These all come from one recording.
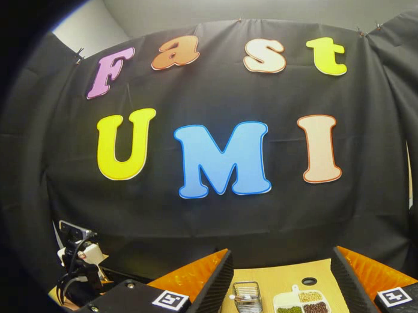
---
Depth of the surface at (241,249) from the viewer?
63.7 cm
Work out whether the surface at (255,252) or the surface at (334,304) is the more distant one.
The surface at (255,252)
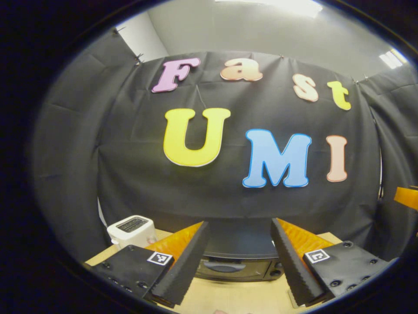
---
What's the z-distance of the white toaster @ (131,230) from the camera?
43.0 cm
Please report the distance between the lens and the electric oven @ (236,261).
27.5 cm
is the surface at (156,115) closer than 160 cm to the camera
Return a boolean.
True
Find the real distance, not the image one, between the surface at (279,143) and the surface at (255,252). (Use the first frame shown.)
47.6 cm
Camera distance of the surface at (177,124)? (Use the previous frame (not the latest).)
72.9 cm
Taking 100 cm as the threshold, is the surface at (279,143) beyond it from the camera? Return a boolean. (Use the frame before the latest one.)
False
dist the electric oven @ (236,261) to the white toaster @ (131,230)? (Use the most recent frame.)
42.3 cm
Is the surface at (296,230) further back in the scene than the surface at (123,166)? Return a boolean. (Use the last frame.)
False
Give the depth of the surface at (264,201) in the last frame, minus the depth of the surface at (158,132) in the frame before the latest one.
-12.9 cm
